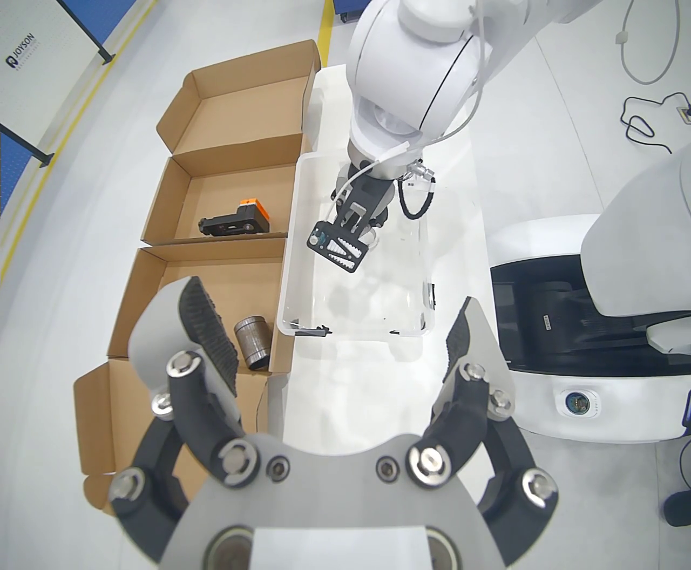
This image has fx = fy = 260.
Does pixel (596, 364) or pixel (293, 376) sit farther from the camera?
pixel (596, 364)

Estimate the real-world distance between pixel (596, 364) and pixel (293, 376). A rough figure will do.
74 centimetres

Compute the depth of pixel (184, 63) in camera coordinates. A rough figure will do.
204 centimetres

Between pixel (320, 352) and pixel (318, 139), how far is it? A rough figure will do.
44 centimetres

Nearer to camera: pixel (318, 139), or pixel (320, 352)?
pixel (320, 352)

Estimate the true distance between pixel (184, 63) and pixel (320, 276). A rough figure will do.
276 centimetres

